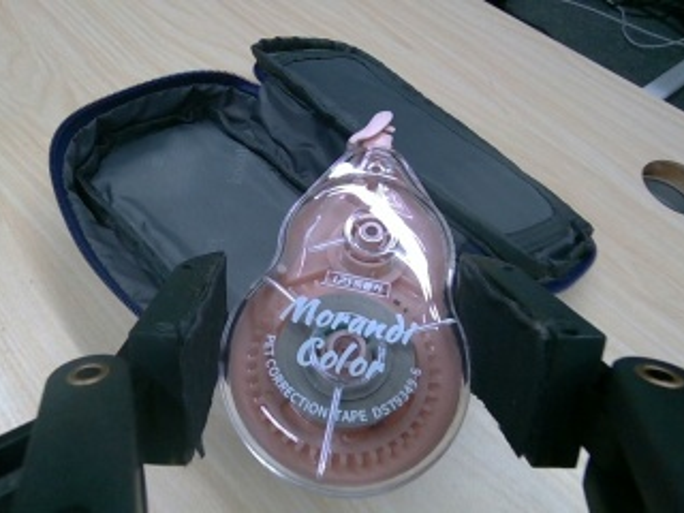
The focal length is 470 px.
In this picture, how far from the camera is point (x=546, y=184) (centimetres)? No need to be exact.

31

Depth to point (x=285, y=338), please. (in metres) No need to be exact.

0.09

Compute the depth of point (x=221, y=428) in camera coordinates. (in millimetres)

193

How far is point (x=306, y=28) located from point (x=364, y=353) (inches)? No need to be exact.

14

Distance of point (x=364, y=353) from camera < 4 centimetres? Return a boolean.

false

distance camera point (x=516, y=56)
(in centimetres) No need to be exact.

39

